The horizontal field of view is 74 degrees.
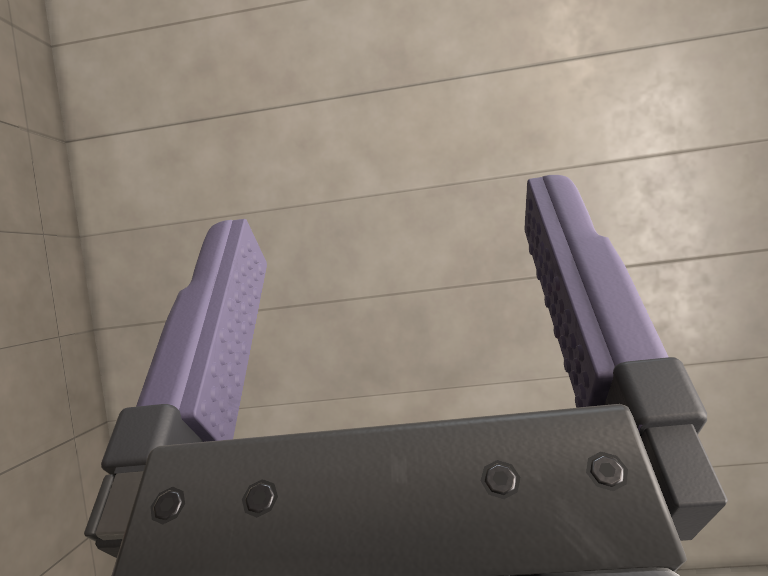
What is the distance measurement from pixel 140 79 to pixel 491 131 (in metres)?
1.085

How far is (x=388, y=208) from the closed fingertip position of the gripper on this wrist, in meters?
1.391

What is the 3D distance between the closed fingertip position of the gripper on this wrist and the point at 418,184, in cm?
139.5

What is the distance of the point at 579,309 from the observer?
9.2cm

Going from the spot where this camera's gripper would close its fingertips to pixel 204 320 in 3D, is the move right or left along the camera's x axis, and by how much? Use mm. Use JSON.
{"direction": "left", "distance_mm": 38}

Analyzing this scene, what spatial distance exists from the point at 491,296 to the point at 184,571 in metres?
1.464

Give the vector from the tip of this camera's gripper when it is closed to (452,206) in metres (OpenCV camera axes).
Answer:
(0.200, -0.223, 1.354)

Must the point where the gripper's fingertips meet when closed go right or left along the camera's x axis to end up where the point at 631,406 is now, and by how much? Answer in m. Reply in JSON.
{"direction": "right", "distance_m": 0.037}

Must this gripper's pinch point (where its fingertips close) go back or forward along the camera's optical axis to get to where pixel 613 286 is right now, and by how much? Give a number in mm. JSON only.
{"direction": "back", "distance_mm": 36}

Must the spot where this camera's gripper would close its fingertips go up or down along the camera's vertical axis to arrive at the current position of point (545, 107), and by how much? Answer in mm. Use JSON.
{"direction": "up", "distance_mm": 499}

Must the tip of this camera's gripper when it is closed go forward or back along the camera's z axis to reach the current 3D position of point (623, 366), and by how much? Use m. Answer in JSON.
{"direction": "back", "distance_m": 0.048}

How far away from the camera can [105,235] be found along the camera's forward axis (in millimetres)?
1599

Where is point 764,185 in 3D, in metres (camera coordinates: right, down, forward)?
(1.051, -0.283, 1.394)

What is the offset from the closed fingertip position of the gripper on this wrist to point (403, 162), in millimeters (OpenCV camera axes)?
(57, -354, 1362)

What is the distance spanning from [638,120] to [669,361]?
1.572m

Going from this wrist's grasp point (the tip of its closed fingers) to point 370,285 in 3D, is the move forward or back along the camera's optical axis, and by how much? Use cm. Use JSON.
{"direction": "forward", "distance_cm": 139.2}

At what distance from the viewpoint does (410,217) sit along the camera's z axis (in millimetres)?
1498

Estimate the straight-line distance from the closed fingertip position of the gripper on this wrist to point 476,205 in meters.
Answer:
1.392

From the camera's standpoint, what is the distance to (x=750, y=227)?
55.25 inches

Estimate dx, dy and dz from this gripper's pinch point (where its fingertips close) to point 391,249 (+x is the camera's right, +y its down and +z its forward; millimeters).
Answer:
(22, -99, 1379)
